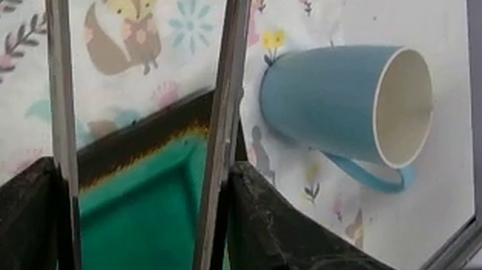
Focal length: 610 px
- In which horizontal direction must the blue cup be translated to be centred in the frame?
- left
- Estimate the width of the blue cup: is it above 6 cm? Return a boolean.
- true
